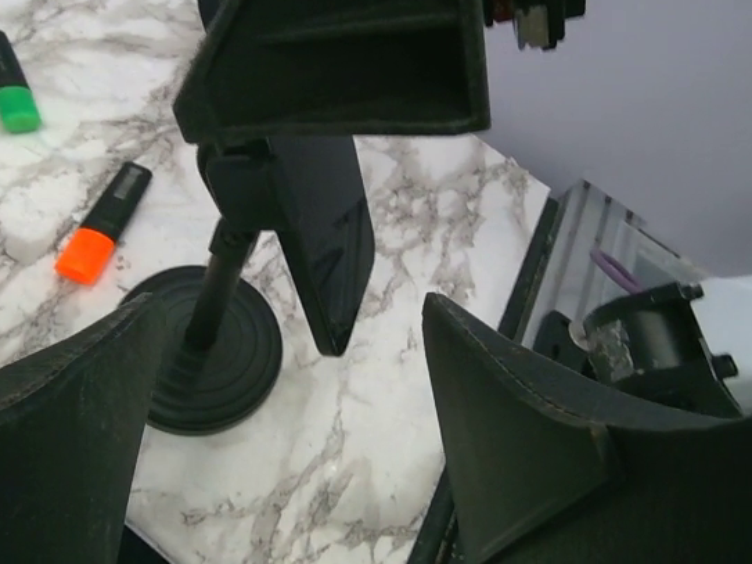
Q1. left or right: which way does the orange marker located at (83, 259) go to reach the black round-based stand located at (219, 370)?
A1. right

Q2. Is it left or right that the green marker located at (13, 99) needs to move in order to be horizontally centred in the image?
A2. right

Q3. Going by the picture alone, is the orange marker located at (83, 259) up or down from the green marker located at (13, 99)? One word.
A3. down

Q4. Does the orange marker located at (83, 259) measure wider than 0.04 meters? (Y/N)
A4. N

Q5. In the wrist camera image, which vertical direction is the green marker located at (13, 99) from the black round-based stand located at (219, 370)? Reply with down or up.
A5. up

